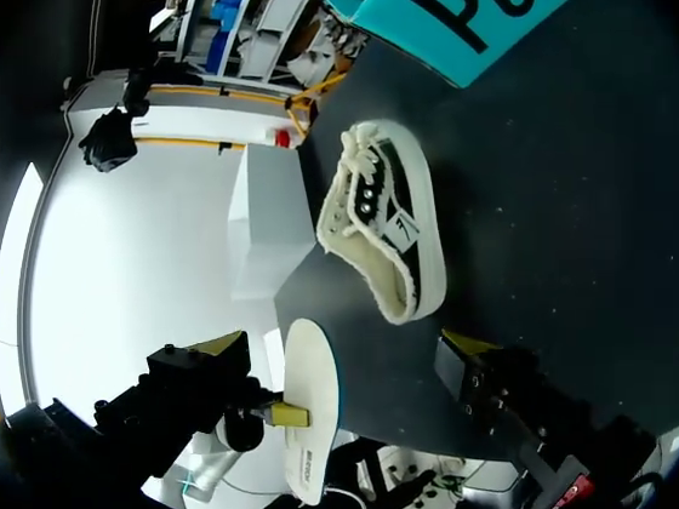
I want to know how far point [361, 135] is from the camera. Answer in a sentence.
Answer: The camera is separated from point [361, 135] by 300 mm.
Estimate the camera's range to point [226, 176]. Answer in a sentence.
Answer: The camera's distance to point [226, 176] comes out to 1902 mm.
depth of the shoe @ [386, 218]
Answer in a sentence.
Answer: Seen from the camera, the shoe @ [386, 218] lies at a depth of 251 mm.
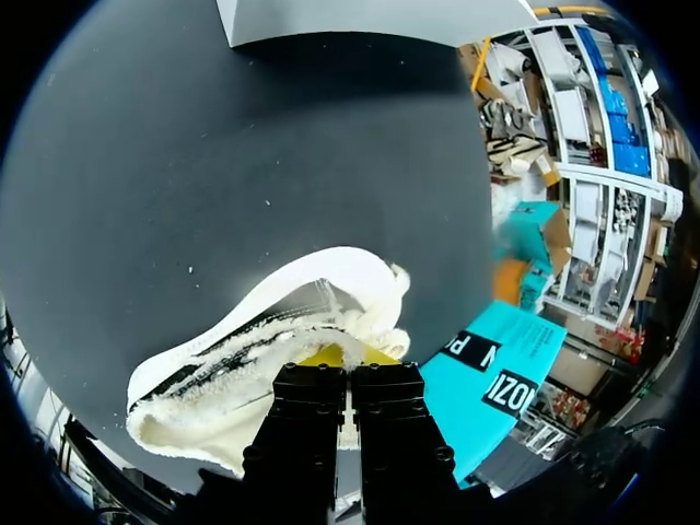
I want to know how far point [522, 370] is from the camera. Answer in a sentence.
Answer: The camera is separated from point [522, 370] by 217 mm.
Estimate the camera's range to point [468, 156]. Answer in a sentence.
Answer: The camera's distance to point [468, 156] comes out to 242 mm.
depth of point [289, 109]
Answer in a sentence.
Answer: Seen from the camera, point [289, 109] lies at a depth of 141 mm.
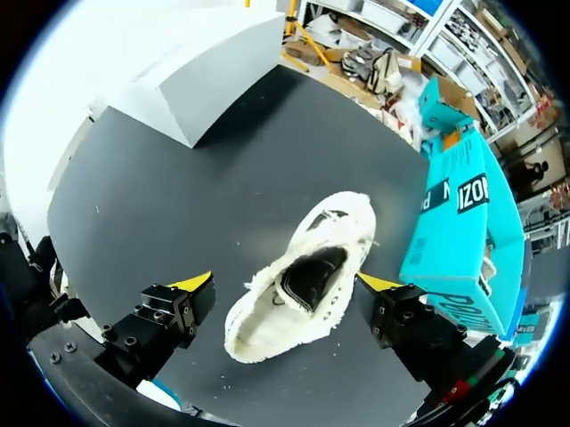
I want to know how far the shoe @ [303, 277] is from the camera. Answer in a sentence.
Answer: The camera is separated from the shoe @ [303, 277] by 177 mm.
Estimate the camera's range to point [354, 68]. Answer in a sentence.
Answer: The camera's distance to point [354, 68] comes out to 1144 mm.
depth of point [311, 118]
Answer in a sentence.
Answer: Seen from the camera, point [311, 118] lies at a depth of 311 mm.
